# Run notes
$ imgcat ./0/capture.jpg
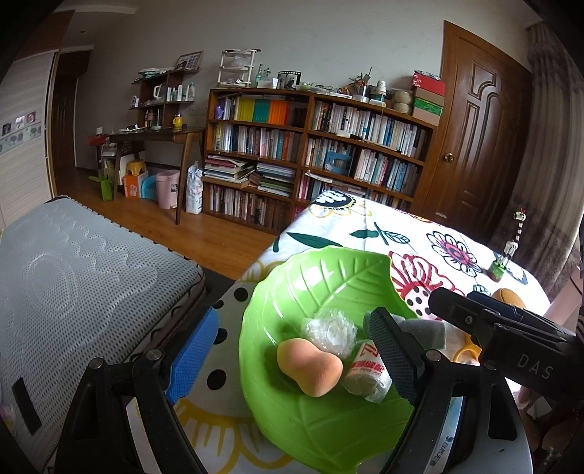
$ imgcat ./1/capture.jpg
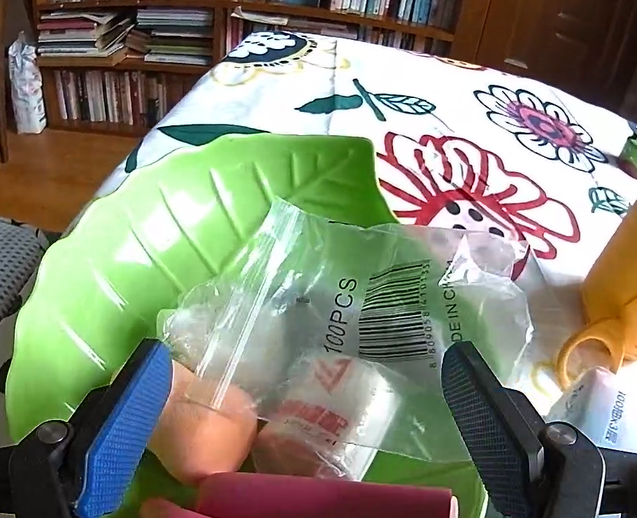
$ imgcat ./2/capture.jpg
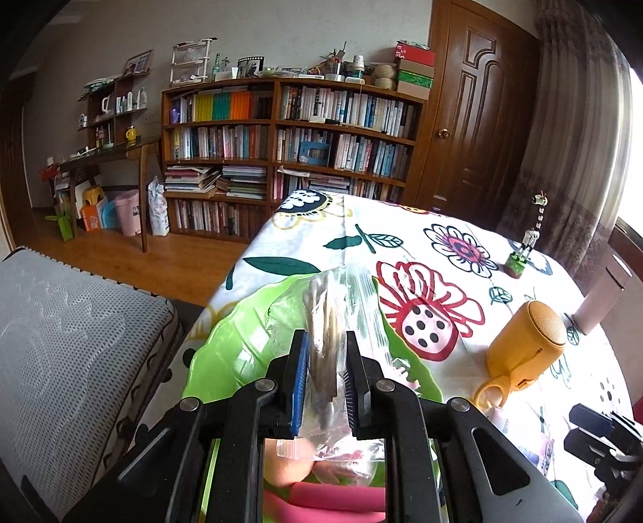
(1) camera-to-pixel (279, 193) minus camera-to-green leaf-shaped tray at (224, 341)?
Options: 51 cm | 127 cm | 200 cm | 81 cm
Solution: 127 cm
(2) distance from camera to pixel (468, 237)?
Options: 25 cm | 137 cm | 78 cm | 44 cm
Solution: 44 cm
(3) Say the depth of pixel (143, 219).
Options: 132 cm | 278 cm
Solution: 132 cm
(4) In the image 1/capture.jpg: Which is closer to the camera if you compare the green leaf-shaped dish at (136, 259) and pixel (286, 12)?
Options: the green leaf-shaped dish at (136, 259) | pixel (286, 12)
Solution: the green leaf-shaped dish at (136, 259)
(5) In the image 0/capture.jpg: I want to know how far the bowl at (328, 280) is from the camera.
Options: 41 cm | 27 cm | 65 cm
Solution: 27 cm
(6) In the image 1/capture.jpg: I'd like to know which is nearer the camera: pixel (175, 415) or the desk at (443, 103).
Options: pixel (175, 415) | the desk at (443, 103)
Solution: pixel (175, 415)
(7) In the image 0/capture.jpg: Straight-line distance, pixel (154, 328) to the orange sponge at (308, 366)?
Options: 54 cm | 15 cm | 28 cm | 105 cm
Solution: 54 cm
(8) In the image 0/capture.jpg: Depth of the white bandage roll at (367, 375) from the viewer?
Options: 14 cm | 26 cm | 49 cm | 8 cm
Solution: 14 cm
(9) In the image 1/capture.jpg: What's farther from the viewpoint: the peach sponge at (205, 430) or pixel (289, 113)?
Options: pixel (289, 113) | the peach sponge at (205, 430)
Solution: pixel (289, 113)
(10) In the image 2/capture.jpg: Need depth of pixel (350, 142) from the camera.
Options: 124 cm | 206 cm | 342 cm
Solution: 124 cm
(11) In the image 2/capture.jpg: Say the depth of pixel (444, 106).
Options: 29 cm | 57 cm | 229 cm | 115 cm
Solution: 115 cm
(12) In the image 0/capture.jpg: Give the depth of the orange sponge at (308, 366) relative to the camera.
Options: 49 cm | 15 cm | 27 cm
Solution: 15 cm
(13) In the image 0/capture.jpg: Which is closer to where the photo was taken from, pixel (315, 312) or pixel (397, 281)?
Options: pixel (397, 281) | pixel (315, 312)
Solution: pixel (315, 312)
